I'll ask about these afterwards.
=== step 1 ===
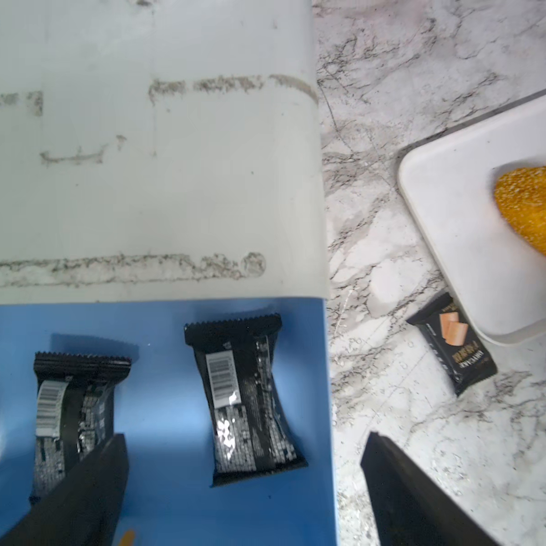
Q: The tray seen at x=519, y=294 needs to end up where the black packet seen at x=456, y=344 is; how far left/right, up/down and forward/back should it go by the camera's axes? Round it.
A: left by 0.08 m, down by 0.05 m and back by 0.02 m
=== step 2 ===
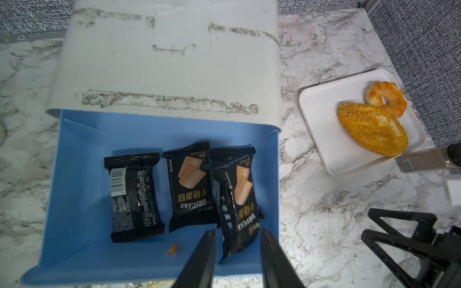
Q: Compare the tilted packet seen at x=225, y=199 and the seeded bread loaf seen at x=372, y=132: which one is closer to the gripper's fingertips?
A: the tilted packet
